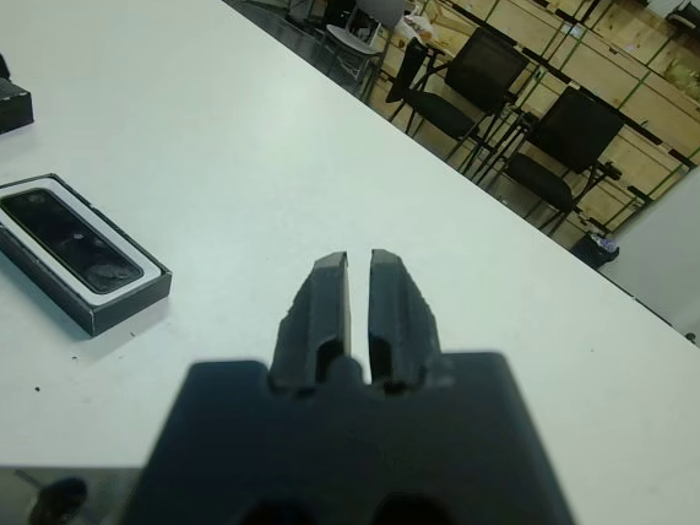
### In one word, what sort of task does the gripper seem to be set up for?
Grasping

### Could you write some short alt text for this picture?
A dark two-fingered gripper hovers over a white surface, with chairs and wooden crates in the background.

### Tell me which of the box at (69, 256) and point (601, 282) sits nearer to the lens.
the box at (69, 256)

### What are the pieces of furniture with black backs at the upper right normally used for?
They are chairs, normally used for sitting on.

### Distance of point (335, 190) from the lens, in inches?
16.2 in

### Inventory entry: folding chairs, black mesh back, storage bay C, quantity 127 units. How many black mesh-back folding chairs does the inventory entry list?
The entry lists 127 units.

